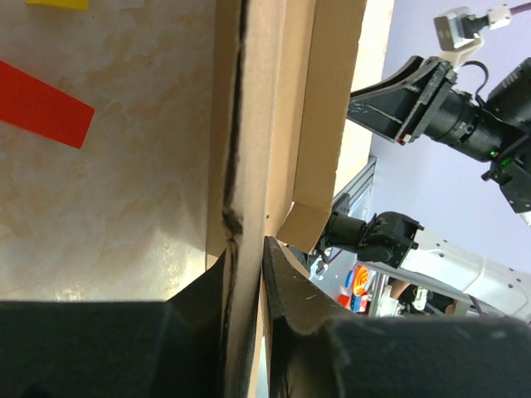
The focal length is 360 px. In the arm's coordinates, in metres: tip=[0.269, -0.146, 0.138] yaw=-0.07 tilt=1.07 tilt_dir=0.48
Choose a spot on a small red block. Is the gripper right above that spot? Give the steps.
Small red block: at (13, 97)
Where the gripper would land: (73, 186)
Gap right in the image ≈ -0.029 m
Gap up in the image ≈ 0.056 m
Image right, in the arm's axes = (cos(yaw), sin(yaw)) = (cos(-0.07), sin(-0.07)) = (0.998, -0.070)
Image up, in the arm's axes = (-sin(yaw), cos(yaw)) = (0.070, 0.998)
Move = gap right × image right + gap up × image up = -0.029 × (0.998, -0.070) + 0.056 × (0.070, 0.998) = (-0.025, 0.058) m
Target = tip + move = (0.269, -0.146) + (-0.025, 0.058) = (0.244, -0.088) m
Length of the move = √((-0.025)² + 0.058²) = 0.063 m
Lined up (within 0.02 m)? 0.063 ≥ 0.02, so no
